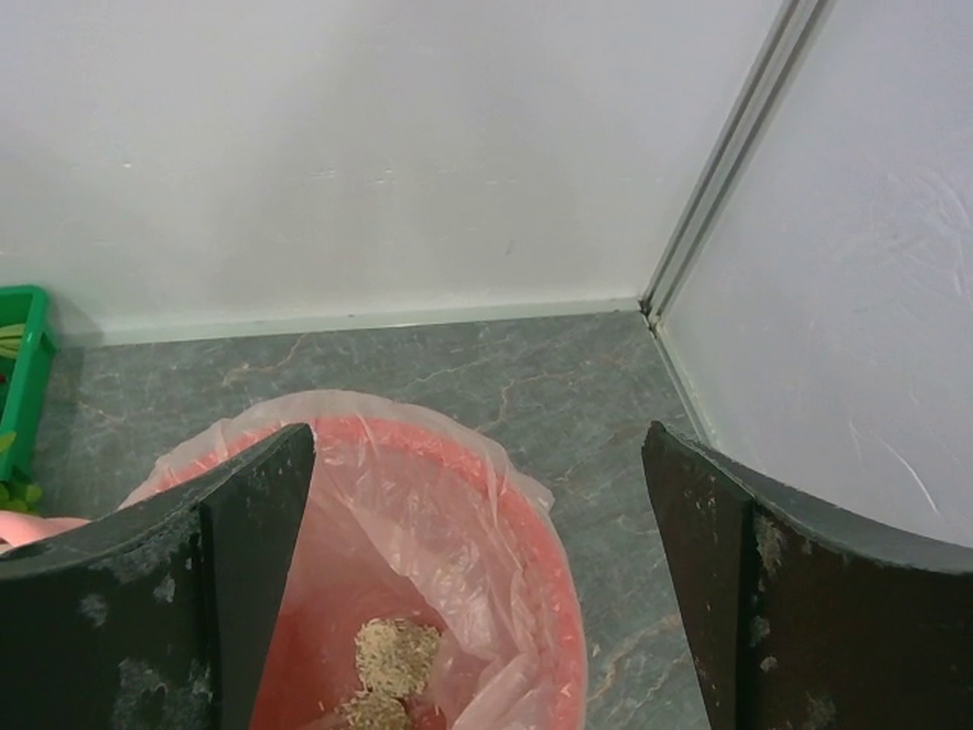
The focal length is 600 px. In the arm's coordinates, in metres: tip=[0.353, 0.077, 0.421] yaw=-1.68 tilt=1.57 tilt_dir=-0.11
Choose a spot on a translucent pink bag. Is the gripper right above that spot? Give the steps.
Translucent pink bag: at (423, 528)
Where the gripper would land: (426, 715)
Offset right in the picture ≈ -0.011 m
Offset up in the picture ≈ 0.080 m
Picture right, in the arm's axes = (cos(yaw), sin(yaw)) = (cos(-1.68), sin(-1.68)) = (-0.109, -0.994)
Picture up, in the arm's axes = (-sin(yaw), cos(yaw)) = (0.994, -0.109)
Move = offset right * picture right + offset up * picture up = -0.011 * (-0.109, -0.994) + 0.080 * (0.994, -0.109) = (0.081, 0.002) m
Goal = tip + move = (0.353, 0.077) + (0.081, 0.002) = (0.434, 0.079) m
Length of the move = sqrt(0.081^2 + 0.002^2) = 0.081 m
Lined up (within 0.02 m)? 0.081 >= 0.02, so no
